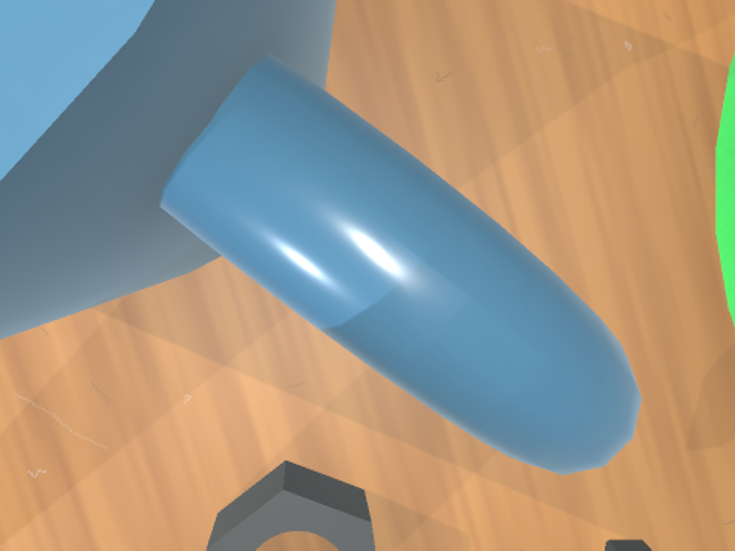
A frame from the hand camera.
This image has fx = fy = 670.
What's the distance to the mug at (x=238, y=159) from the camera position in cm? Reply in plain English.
Somewhere near 3.0 centimeters.

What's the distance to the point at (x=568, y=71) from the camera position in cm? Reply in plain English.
Somewhere near 11.5 centimeters.

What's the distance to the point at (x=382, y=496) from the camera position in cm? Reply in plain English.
Somewhere near 11.7 centimeters.

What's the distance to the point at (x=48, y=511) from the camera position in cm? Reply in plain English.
Somewhere near 11.2 centimeters.

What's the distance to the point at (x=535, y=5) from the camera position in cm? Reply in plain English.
Somewhere near 11.4 centimeters.

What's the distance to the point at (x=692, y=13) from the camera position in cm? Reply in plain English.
Somewhere near 11.7 centimeters.

